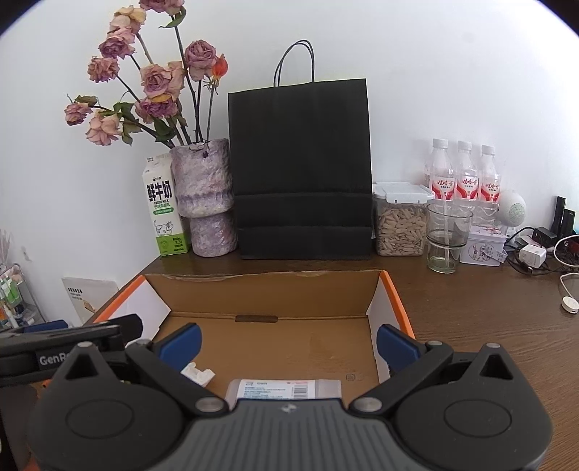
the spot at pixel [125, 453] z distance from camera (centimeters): 3.4
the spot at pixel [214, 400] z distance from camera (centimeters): 5.6
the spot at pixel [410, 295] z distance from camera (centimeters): 37.2
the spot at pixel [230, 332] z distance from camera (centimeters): 33.4
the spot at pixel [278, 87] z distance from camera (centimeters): 40.1
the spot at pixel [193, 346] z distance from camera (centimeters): 11.5
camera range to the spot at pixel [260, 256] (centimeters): 52.7
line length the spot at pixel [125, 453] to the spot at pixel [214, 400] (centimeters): 2.6
